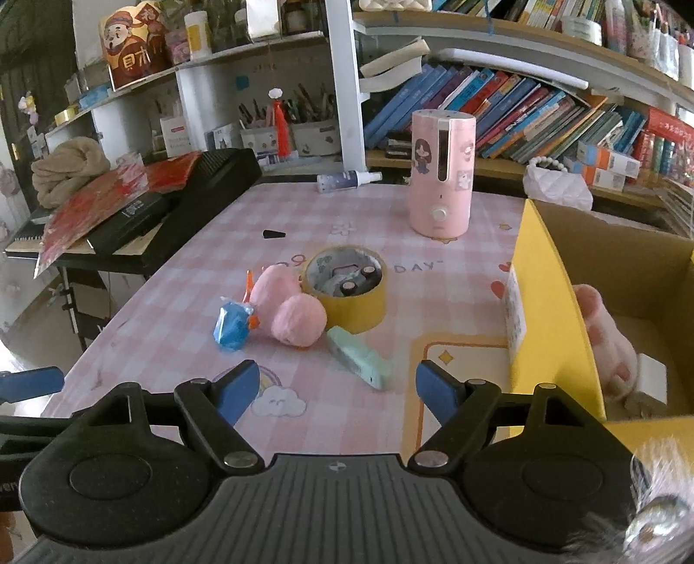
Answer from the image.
Kindly provide the distance between point (401, 255) and point (357, 281). I need it in centimetres. Answer in a sentence.
=> From point (401, 255) to point (357, 281) it is 11.9 centimetres.
Estimate depth: point (401, 162). I need it in centimetres. Answer in a sentence.
=> Relative to the camera, point (401, 162) sits at a depth of 57.4 centimetres.
Does point (237, 35) or point (401, 255) sit farther from the camera? Answer in a sentence.
=> Checking point (237, 35) against point (401, 255), the farther from the camera turns out to be point (237, 35).
For this image, determine the depth of point (357, 281). I need it in centimetres. Answer in a sentence.
=> Point (357, 281) is at a depth of 29.7 centimetres.
